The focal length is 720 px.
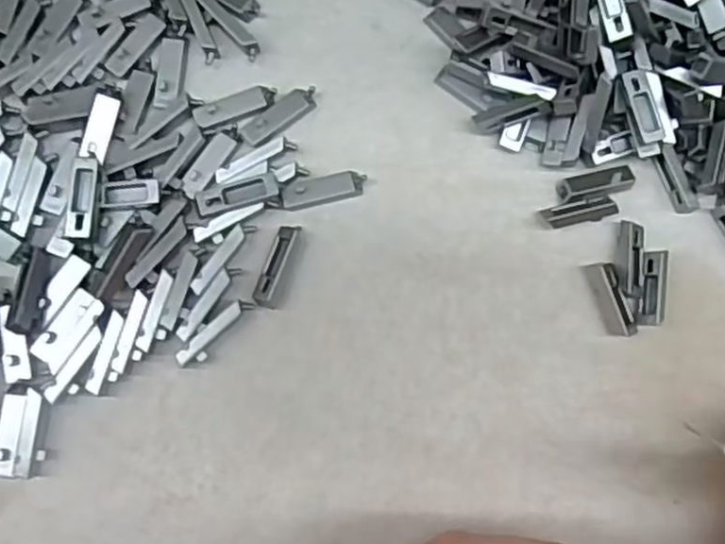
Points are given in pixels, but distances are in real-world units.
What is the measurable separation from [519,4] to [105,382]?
173 millimetres

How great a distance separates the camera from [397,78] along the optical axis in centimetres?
23.9

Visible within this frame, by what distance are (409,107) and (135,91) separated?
8.6cm

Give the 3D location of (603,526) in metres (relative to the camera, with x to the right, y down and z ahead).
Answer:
(0.073, 0.077, 0.214)

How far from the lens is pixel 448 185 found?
23.3cm

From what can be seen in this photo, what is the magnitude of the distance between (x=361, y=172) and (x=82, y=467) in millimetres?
119

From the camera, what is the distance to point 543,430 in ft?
0.721

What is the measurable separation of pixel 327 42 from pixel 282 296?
8.5 centimetres

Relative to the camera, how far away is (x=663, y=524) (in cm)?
21.6

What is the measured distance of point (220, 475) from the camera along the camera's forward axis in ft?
0.715

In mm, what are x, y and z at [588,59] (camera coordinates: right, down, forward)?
(70, -66, 215)

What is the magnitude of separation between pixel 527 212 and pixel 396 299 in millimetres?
52

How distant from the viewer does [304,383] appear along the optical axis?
0.223m

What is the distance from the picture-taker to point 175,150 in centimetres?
22.7

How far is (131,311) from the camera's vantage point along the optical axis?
21.8 centimetres

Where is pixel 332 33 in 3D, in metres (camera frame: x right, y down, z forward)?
(-0.010, -0.079, 0.239)

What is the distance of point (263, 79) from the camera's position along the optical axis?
0.236 meters

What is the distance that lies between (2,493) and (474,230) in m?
0.156
